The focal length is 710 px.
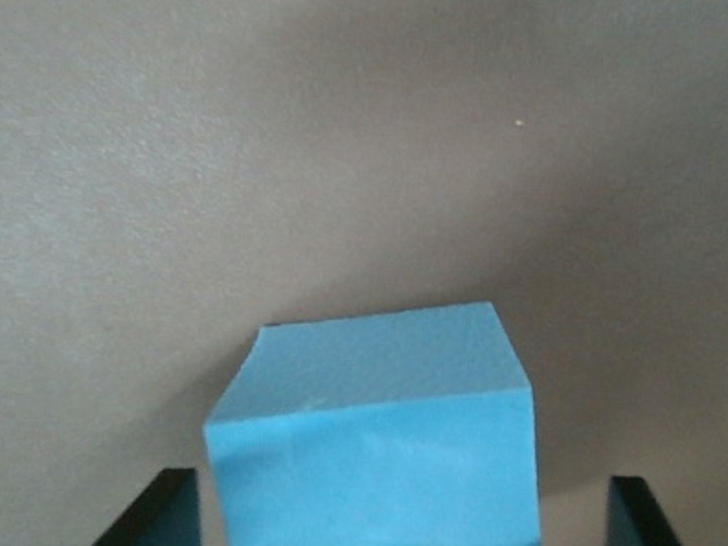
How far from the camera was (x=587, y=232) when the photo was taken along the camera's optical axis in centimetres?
17.7

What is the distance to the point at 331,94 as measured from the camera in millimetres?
172

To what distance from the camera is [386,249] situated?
179mm

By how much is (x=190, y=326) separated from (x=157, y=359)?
12 mm

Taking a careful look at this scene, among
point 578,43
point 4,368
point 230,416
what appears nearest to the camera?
point 230,416

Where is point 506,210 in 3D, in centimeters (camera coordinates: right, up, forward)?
(3.6, 1.6, 17.7)

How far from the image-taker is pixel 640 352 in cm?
18.4

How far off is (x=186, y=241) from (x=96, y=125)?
34mm

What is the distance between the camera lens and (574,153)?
0.568ft

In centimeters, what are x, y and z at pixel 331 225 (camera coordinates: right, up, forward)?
(-0.8, 1.2, 17.8)

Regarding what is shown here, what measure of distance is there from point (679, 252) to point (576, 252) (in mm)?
28

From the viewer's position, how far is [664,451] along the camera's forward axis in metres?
0.19

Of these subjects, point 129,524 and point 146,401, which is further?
point 146,401

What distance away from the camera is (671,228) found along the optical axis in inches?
6.95

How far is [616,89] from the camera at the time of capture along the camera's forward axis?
0.17 meters

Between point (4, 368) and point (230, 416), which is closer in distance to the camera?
point (230, 416)

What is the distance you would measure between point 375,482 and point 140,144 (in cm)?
9.9

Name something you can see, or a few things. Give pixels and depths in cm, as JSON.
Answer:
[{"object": "block", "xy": [377, 519], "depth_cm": 13.1}]
